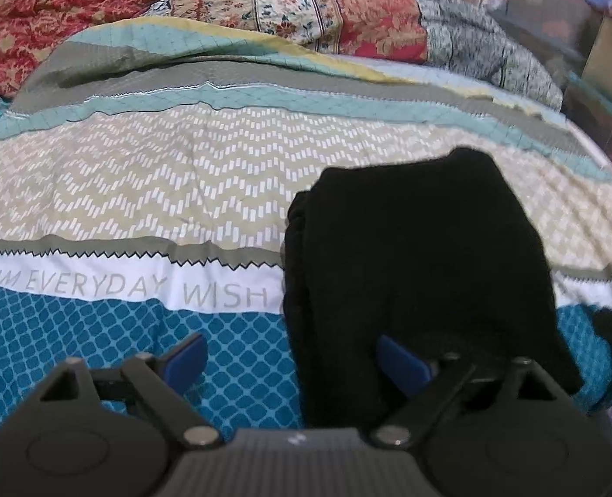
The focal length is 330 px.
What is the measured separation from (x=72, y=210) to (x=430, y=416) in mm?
324

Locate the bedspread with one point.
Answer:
(115, 190)

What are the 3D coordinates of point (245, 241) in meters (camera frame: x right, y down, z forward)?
(-0.048, -0.006, 0.254)

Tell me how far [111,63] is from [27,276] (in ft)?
1.684

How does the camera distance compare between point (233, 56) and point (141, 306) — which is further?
point (233, 56)

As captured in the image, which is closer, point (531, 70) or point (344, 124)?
point (344, 124)

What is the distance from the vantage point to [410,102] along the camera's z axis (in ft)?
1.599

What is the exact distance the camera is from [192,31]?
0.509 m

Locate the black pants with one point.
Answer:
[411, 268]

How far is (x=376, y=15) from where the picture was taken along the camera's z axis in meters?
0.560

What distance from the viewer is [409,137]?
408mm

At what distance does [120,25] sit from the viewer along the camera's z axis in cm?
50.4

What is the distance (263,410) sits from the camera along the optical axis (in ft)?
0.541

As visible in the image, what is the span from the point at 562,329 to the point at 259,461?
297 mm

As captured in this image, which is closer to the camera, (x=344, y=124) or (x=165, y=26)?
(x=344, y=124)

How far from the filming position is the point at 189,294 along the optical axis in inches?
8.45

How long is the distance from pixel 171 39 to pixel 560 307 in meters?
0.740

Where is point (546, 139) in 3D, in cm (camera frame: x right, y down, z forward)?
(50.7, -23.3, 51.5)

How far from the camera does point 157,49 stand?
500 millimetres
